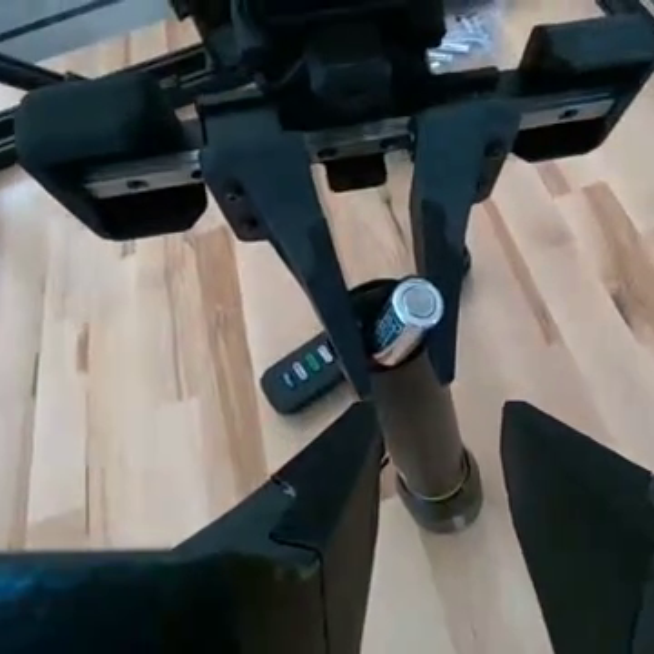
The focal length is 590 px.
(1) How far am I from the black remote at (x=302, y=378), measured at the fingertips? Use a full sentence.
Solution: The black remote at (x=302, y=378) is located 30 centimeters from the end effector's fingertips.
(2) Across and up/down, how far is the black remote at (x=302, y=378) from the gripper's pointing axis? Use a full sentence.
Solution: The gripper should go 7 centimeters to the left and 12 centimeters down.
